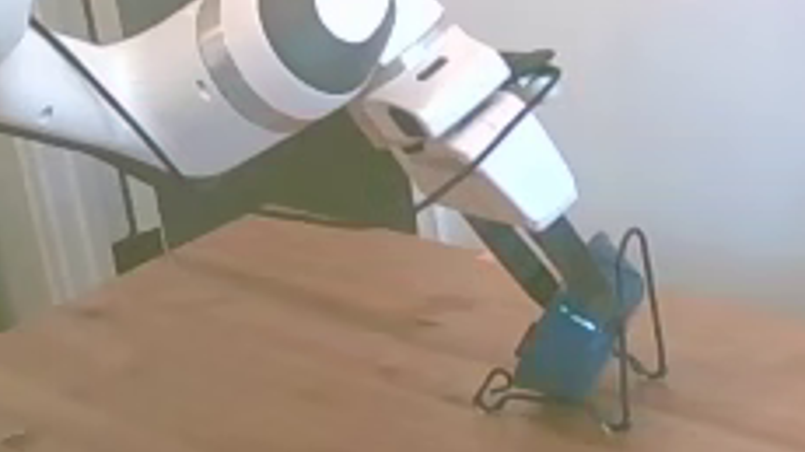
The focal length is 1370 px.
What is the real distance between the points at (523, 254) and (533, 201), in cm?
15.8
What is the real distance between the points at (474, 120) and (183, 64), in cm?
16.9
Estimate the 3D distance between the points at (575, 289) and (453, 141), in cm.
13.6
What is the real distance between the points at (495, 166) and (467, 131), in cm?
2.6
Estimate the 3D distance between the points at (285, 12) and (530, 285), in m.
0.31
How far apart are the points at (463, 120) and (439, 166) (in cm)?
9.0
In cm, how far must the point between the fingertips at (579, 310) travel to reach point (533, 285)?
4.4
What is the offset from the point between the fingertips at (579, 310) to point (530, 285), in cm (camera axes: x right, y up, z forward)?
-3.1, 1.1, 3.1
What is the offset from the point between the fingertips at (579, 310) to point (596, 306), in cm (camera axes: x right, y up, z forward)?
0.7, 1.2, -5.1
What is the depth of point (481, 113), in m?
0.80
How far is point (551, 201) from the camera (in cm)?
79.7
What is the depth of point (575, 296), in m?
0.85
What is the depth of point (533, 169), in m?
0.80
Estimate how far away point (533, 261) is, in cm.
94.5
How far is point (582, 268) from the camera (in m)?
0.85
